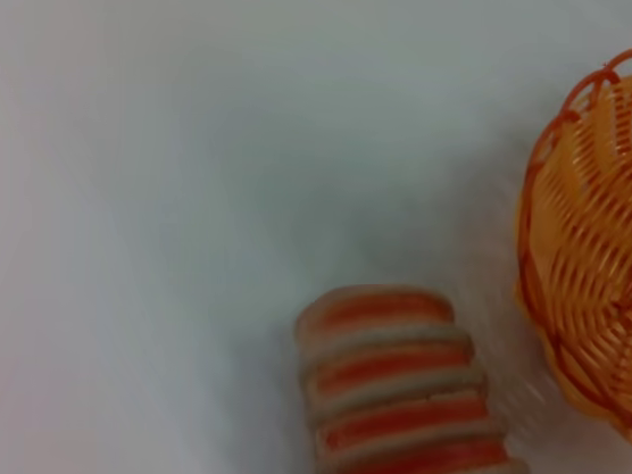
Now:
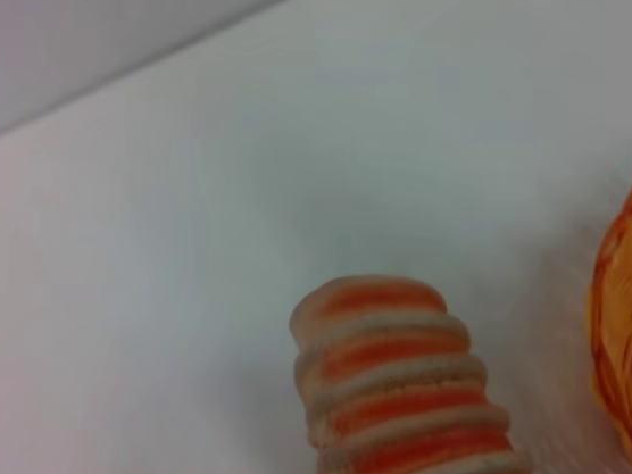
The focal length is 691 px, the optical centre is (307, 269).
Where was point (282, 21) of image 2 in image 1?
out of view
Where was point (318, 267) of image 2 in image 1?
[239, 174]
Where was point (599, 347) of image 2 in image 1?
[525, 256]
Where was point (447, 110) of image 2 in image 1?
[385, 14]
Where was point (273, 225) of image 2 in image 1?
[191, 127]
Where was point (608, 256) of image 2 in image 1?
[541, 162]
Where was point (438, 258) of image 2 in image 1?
[368, 169]
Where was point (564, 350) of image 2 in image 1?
[492, 266]
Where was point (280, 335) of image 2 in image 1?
[194, 244]
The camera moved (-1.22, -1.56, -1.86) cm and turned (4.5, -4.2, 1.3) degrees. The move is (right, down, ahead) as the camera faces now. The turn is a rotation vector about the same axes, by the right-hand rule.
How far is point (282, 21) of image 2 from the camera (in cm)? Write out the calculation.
Match in image 1: out of view, so can't triangulate
Depth ~ 38.7 cm
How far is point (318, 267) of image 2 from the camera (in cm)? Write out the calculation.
Match in image 1: (239, 174)
Lens distortion: small
With the camera's turn undone = (239, 174) rotated by (-4.5, 4.2, -1.3) degrees = (289, 230)
Parallax in y = 230 - 267 = -37 px
Pixels from centre = 230 - 269 = -39 px
Depth = (focal length * move down - pixels from centre * move ahead) / parallax = (691 * (-1.56) - (-39) * (-1.86)) / (-37) = (-1077.96 - 72.54) / (-37) = -1150.5 / (-37) = 31.1 cm
